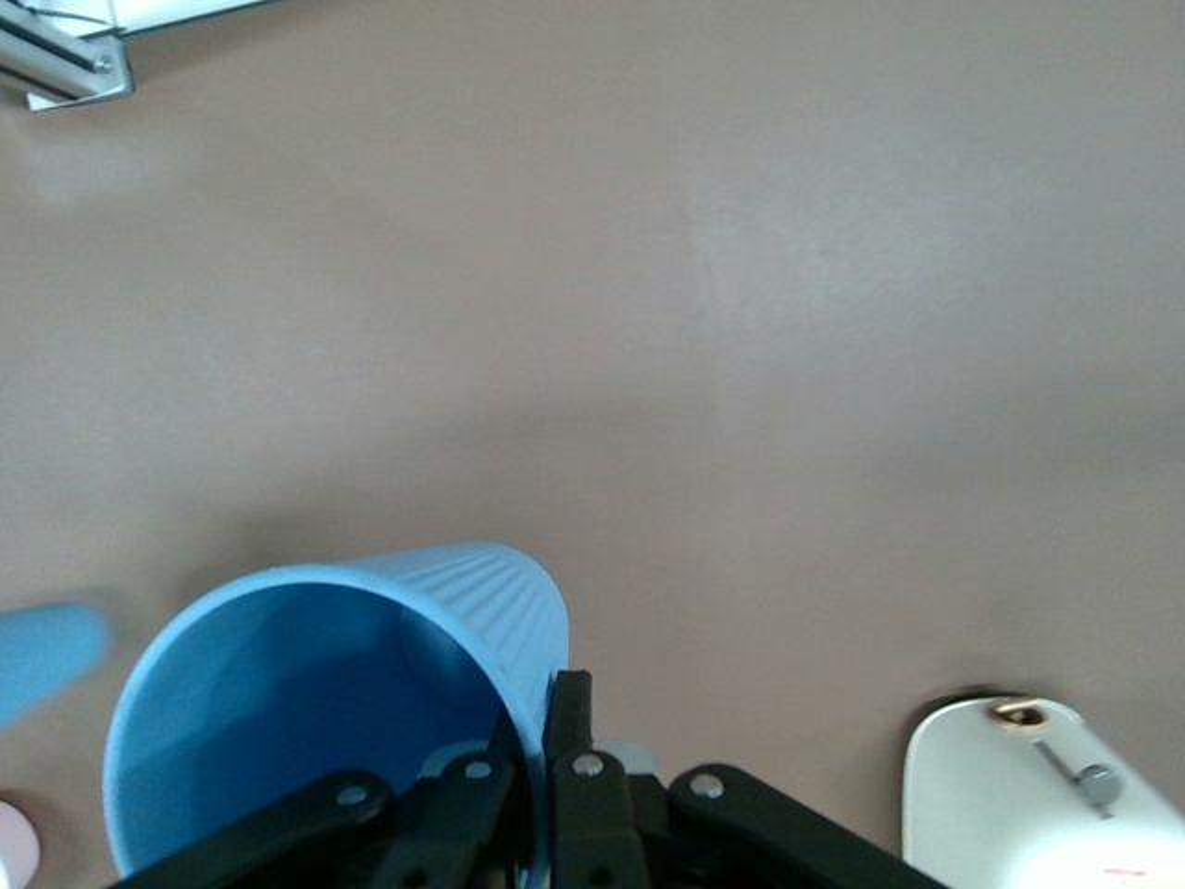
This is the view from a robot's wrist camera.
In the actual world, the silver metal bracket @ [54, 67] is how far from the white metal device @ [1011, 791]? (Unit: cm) 81.0 cm
